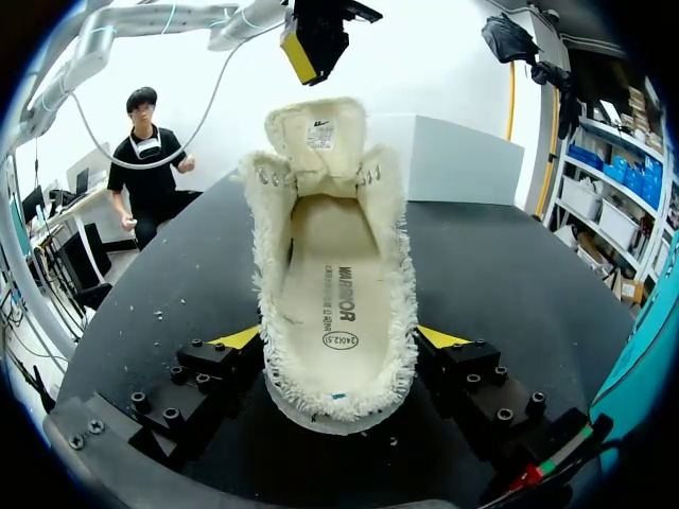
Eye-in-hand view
- What is the distance between the insole at (334, 280) and the spot at pixel (232, 321), measured point to point? No need to be exact. Tell me briefly.
- The estimated distance from the spot at pixel (232, 321) to the insole at (334, 280) is 76 millimeters.
- The spot at pixel (289, 77) vs the spot at pixel (232, 321): is the first one nearer the camera? Reply YES or NO.
- NO.
- I need to know if the insole at (334, 280) is closer than 70 millimeters to the camera. Reply YES or NO.
- NO.
- In this picture, how far from the camera is the spot at pixel (484, 299)? No need to be exact. Tell me briefly.
- From where the picture was taken, the spot at pixel (484, 299) is about 157 millimeters away.
- Between the spot at pixel (484, 299) and the spot at pixel (434, 286), what's the distance? No need to be exact. Tell me briefly.
- The distance from the spot at pixel (484, 299) to the spot at pixel (434, 286) is 47 millimeters.
